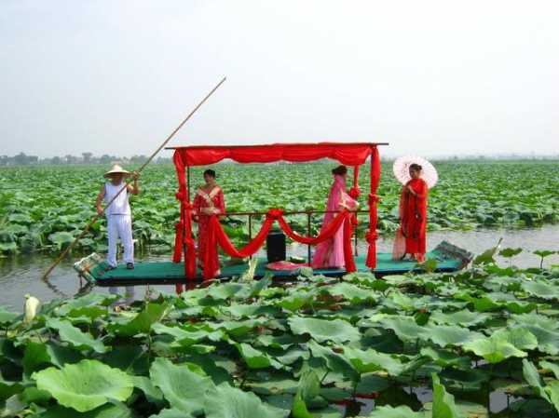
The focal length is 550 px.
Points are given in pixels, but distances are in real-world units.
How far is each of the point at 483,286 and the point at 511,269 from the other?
586 mm

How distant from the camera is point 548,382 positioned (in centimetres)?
350

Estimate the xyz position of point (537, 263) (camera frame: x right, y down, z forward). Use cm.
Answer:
(379, 81, 804)

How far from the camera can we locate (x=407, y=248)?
751 centimetres

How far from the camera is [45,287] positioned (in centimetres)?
685

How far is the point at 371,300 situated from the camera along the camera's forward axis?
4746mm

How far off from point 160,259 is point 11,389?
6.06 meters

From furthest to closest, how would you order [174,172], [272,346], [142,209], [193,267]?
[174,172], [142,209], [193,267], [272,346]

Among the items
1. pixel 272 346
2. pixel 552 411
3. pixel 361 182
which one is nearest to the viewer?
pixel 552 411

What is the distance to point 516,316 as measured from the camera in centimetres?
417

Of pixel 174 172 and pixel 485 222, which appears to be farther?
pixel 174 172

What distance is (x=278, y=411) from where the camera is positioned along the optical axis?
103 inches

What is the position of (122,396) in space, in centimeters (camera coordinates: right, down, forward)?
(-75, 89, 261)

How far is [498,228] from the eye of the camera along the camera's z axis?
12.2 m

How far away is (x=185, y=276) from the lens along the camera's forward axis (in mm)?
6766

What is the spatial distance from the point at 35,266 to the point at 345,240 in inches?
184

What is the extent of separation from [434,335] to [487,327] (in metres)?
0.90

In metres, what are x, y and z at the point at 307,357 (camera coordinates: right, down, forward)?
(0.18, 0.93, 3.44)

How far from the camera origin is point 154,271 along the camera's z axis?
694 centimetres

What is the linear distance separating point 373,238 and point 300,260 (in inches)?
42.8

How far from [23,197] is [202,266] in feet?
31.4

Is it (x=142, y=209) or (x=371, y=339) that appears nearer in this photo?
(x=371, y=339)

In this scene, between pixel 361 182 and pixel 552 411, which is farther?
pixel 361 182
